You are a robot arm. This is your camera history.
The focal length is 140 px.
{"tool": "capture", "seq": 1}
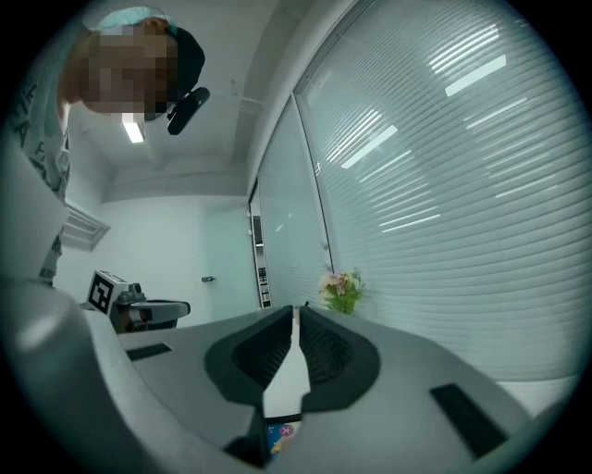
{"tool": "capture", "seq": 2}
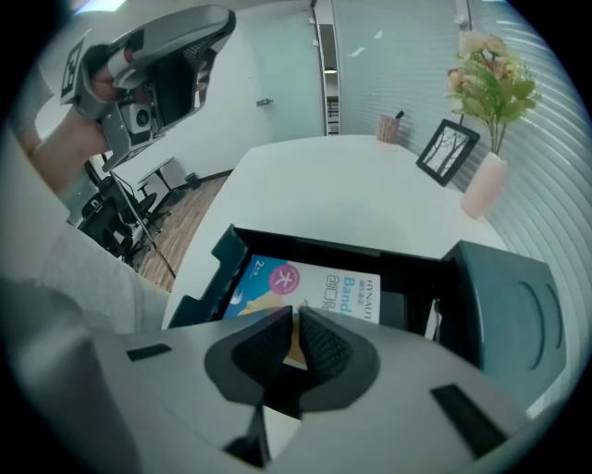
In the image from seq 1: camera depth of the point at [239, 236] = 7.7 ft.
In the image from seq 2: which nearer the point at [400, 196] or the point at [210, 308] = The point at [210, 308].
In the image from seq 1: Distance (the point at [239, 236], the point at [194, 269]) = 3.1 ft.
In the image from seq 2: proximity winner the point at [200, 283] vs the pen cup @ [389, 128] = The point at [200, 283].
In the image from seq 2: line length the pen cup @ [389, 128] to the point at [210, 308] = 2.3 ft.
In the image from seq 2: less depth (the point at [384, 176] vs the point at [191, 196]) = The point at [384, 176].
